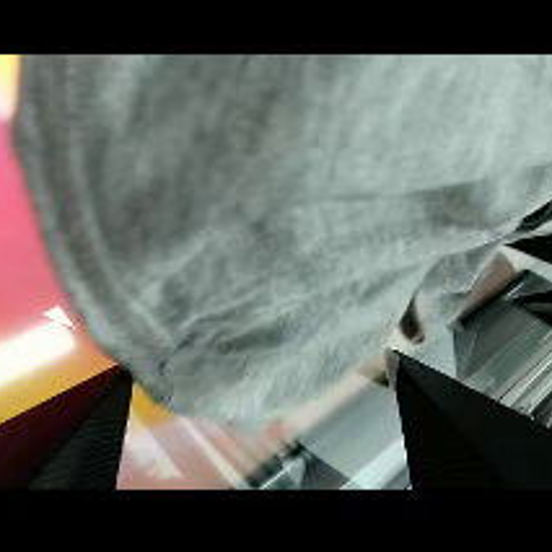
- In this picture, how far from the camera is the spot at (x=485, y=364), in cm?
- 43.2 centimetres.
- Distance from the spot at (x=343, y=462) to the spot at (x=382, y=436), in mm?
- 29 millimetres.
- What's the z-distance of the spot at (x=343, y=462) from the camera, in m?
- 0.359 metres.
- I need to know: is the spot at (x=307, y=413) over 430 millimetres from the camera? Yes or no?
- No.
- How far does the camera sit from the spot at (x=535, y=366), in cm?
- 52.9 centimetres.
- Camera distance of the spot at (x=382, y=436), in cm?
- 37.1 centimetres.
